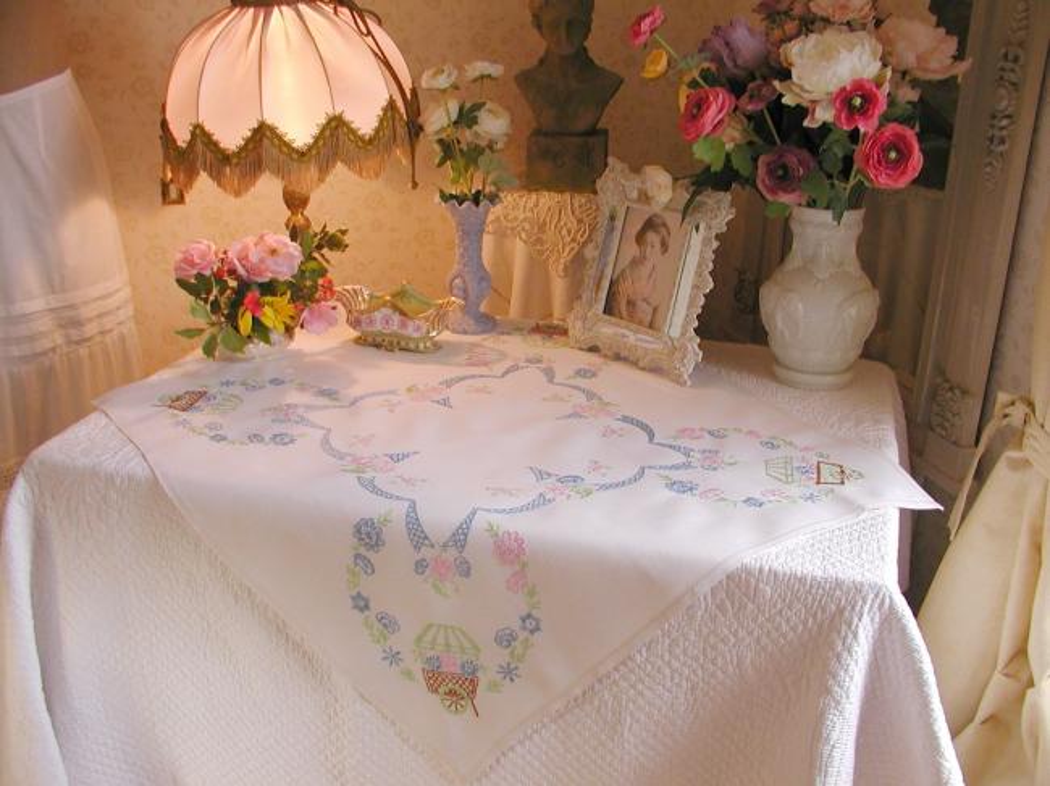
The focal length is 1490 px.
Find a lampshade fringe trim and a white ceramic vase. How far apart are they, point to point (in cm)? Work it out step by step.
Lampshade fringe trim: pixel (286, 154), depth ≈ 214.8 cm
White ceramic vase: pixel (819, 302), depth ≈ 207.2 cm
Gap in the image plane ≈ 78.6 cm
Depth gap = 214.8 − 207.2 = 7.6 cm
Total distance = √(gap in the image plane² + depth gap²) = √(78.6² + 7.6²) = 79.0 cm
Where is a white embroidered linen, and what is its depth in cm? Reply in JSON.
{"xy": [482, 510], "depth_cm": 176.2}
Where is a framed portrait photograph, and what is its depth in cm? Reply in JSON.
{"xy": [648, 273], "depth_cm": 214.3}
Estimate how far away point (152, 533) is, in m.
1.848
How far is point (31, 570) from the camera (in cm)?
187.7
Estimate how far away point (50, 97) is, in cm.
233.7
